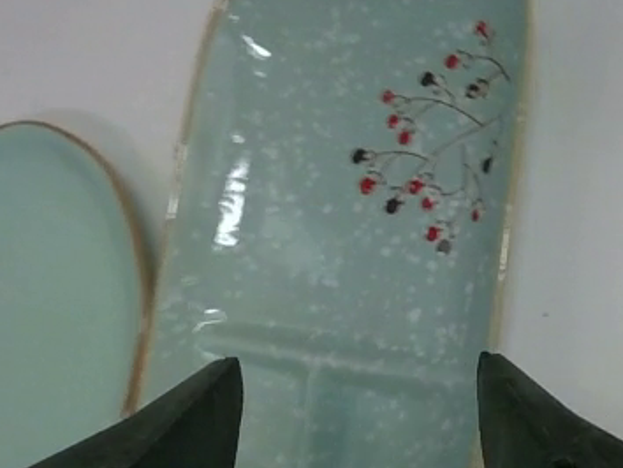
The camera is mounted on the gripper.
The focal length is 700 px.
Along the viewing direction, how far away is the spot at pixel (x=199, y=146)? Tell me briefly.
Relative to the camera, the spot at pixel (x=199, y=146) sits at a depth of 11.1 in.
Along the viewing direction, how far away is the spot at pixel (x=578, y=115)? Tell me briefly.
Relative to the camera, the spot at pixel (x=578, y=115) sits at a depth of 8.7 in.
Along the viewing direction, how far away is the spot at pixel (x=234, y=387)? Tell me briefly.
Relative to the camera, the spot at pixel (x=234, y=387) sits at a depth of 5.6 in.
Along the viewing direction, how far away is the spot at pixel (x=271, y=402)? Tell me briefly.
Relative to the camera, the spot at pixel (x=271, y=402) sits at a depth of 10.2 in.
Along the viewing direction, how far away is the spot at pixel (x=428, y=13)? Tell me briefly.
Relative to the camera, the spot at pixel (x=428, y=13) sits at a depth of 9.6 in.
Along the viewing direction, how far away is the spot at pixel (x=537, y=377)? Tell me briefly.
Relative to the camera, the spot at pixel (x=537, y=377) sits at a depth of 8.3 in.
